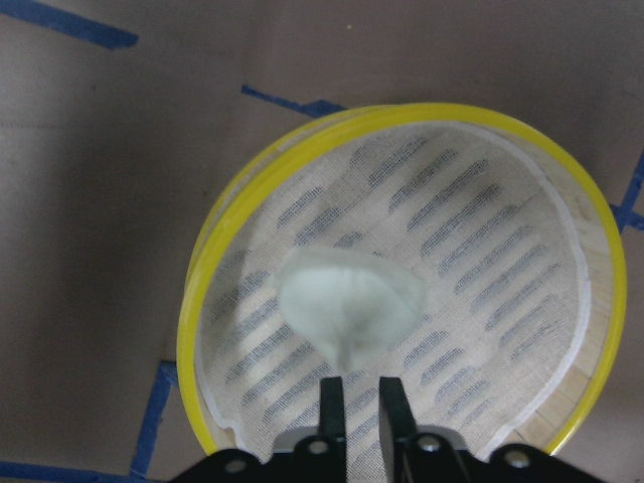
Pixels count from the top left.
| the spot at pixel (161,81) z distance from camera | 8.7 in |
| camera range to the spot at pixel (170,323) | 9.9 in |
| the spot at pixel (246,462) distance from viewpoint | 4.5 in |
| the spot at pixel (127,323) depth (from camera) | 9.7 in |
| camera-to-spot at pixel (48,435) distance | 10.0 in |
